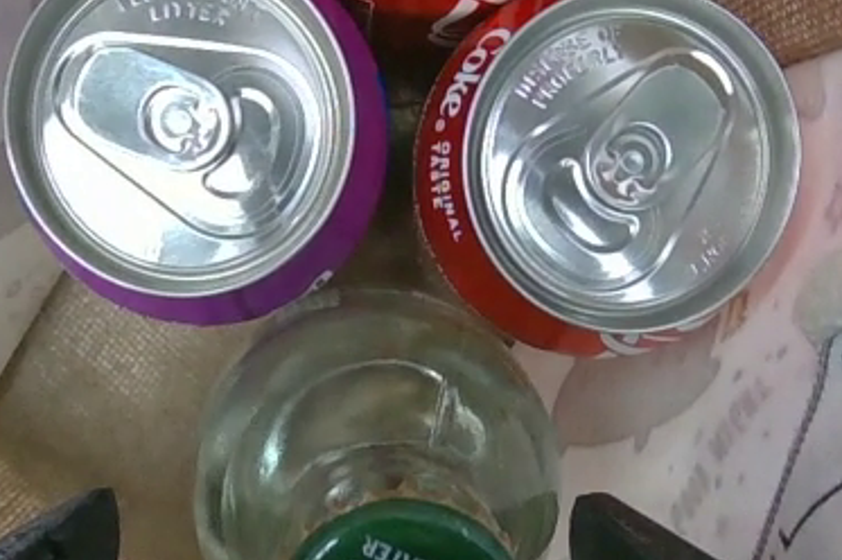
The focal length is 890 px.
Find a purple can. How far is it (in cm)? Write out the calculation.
Pixel: (199, 111)
Edge pixels: (5, 132), (387, 132)
Size in the image = 387 - 5 = 382 px
True size ~ 5.9 cm
Distance from the camera = focal length * true size / size in the image = 890 * 5.9 / 382 = 13.7 cm
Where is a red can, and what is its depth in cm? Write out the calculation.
Pixel: (606, 165)
Edge pixels: (416, 169), (797, 169)
Size in the image = 797 - 416 = 381 px
True size ~ 6.0 cm
Distance from the camera = focal length * true size / size in the image = 890 * 6.0 / 381 = 14.0 cm
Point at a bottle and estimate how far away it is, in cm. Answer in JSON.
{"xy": [375, 506], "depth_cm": 9.0}
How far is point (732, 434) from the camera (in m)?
0.141
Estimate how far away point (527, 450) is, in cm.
13.1
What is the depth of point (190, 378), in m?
0.252
